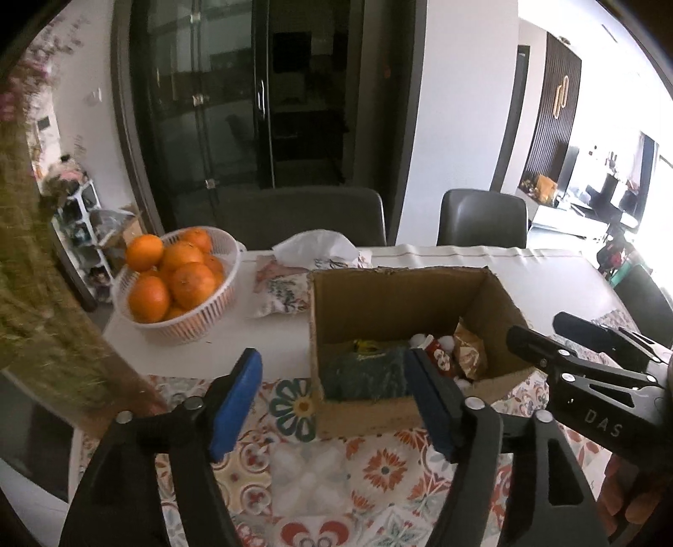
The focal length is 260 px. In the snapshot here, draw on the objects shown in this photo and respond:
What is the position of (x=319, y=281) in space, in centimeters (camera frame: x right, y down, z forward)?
(-1.5, -0.5, 28.6)

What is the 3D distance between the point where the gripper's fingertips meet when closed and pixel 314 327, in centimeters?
10.0

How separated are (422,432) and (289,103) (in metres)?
1.560

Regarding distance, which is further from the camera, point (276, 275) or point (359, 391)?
point (276, 275)

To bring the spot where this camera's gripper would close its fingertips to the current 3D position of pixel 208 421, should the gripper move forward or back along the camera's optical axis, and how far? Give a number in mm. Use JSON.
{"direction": "back", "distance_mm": 56}

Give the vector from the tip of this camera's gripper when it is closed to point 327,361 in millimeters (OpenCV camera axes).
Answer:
(-9, 72, 226)

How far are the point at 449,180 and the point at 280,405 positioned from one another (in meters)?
1.473

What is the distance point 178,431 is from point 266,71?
1.393 metres

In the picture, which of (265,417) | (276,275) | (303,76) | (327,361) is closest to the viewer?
(265,417)

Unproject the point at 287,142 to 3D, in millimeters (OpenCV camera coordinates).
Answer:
(-270, -850, 1352)

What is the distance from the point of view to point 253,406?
0.312 metres

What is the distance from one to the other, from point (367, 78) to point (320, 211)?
1133 mm

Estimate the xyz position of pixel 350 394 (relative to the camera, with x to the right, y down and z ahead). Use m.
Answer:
(0.018, 0.116, 0.261)

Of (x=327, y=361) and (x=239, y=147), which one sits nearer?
(x=327, y=361)

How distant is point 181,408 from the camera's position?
0.076m

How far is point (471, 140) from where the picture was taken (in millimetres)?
1136

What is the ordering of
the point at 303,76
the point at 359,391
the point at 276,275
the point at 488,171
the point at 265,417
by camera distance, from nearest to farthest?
the point at 359,391, the point at 265,417, the point at 276,275, the point at 303,76, the point at 488,171

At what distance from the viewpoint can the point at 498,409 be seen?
30.4 centimetres

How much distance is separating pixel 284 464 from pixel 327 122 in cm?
155.2

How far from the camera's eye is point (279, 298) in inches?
15.78

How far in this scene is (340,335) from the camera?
362 millimetres

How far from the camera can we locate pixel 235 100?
3.246 ft

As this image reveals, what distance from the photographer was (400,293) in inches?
12.16

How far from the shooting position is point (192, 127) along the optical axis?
1042 mm

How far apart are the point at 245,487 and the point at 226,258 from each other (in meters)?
0.387

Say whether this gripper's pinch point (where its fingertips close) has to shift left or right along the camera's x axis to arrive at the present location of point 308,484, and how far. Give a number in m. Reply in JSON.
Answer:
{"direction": "left", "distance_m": 0.030}

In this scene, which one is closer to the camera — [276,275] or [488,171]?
[276,275]
